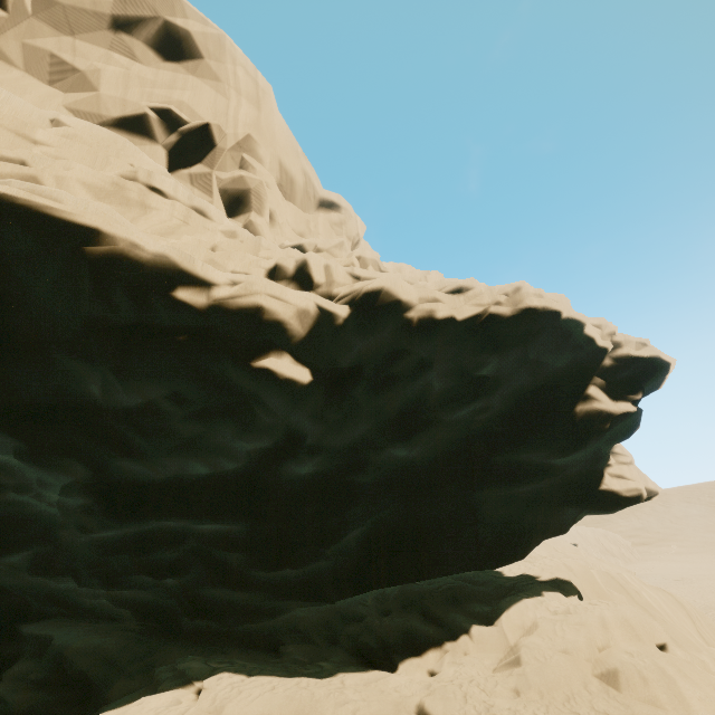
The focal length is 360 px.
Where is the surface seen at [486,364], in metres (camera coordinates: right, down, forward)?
(3.44, 0.19, 9.53)

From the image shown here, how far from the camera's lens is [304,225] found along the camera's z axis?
84.0 feet

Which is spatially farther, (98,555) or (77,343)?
(98,555)

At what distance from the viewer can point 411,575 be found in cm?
1173

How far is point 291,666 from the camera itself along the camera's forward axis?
8.86 metres

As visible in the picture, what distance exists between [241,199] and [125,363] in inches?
650

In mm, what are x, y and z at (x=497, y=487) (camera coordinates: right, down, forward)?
(4578, 4249, 11672)

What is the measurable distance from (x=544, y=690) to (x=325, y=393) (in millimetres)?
6930

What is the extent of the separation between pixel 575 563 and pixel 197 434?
17.1 m

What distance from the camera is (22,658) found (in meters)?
9.68

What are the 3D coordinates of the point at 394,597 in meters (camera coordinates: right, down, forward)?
(1.43, 9.13, 13.62)

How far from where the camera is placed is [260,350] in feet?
22.5

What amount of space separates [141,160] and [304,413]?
10.3 meters

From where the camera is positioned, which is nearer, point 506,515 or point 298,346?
point 298,346

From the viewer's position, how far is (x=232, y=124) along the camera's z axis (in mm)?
19594

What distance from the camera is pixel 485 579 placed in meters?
15.3

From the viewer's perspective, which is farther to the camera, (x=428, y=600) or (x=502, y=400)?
(x=428, y=600)

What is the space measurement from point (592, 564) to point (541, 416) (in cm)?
2313

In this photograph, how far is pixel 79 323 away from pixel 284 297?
3562 mm

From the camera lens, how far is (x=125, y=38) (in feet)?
61.5

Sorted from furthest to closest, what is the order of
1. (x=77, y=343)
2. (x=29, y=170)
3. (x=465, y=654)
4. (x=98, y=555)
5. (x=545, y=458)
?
(x=545, y=458)
(x=465, y=654)
(x=98, y=555)
(x=29, y=170)
(x=77, y=343)

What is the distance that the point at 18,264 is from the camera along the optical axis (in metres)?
5.63

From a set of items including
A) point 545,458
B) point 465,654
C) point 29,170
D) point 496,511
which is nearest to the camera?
point 29,170
